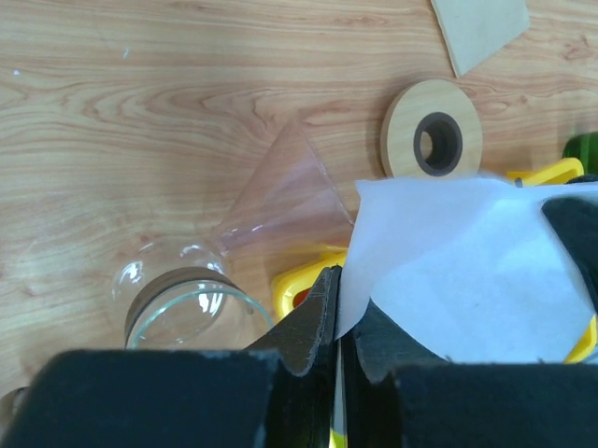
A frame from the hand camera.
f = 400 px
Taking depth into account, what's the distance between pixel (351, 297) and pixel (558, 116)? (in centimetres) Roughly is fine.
About 51 cm.
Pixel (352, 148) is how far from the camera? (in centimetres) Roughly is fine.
About 37 cm.
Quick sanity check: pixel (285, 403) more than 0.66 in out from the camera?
yep
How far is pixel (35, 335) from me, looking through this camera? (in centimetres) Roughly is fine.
Somewhere near 29 cm.
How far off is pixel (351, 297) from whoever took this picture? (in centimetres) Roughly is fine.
Estimated at 11 cm.
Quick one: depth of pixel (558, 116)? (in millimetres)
The depth is 477 mm.
